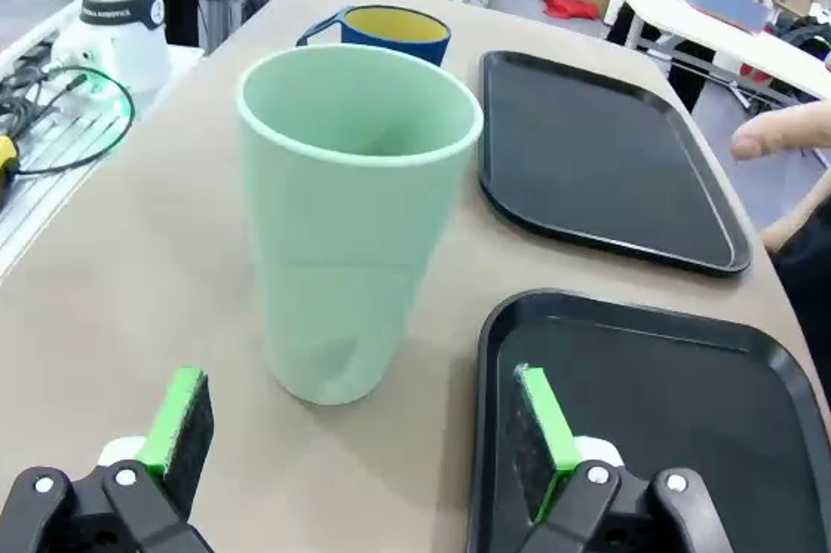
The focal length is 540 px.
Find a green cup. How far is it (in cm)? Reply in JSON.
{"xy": [359, 134], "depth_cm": 23.9}
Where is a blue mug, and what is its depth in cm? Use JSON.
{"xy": [379, 20], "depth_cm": 39.4}
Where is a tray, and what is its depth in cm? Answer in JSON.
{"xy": [589, 160], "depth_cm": 47.5}
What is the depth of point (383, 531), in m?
0.218
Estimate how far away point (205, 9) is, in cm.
197.9
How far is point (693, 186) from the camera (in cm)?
47.4
